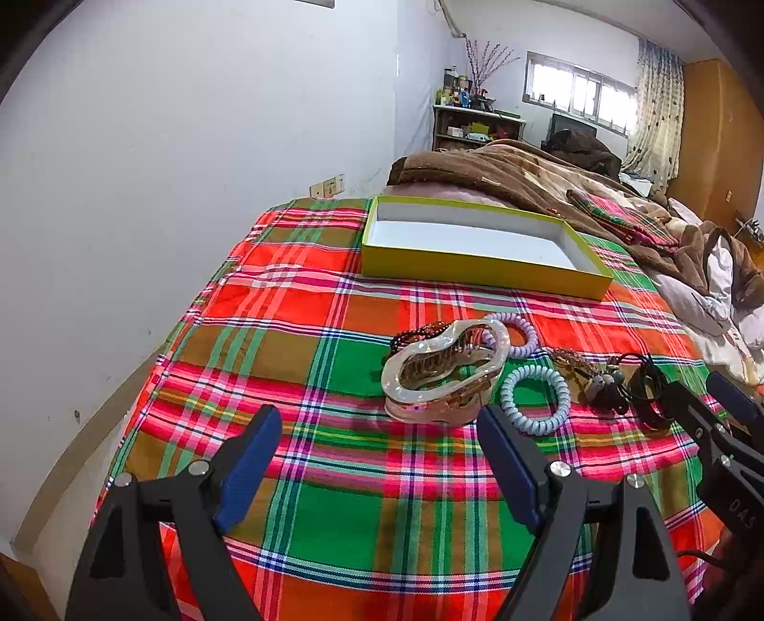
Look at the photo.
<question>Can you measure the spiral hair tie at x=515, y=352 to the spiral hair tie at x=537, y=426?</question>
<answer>About 6.2cm.</answer>
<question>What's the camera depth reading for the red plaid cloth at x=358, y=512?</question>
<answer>About 12.9cm.</answer>
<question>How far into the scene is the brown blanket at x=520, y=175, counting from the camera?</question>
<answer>About 64.2cm.</answer>
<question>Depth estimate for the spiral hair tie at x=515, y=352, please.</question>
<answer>About 20.1cm.</answer>
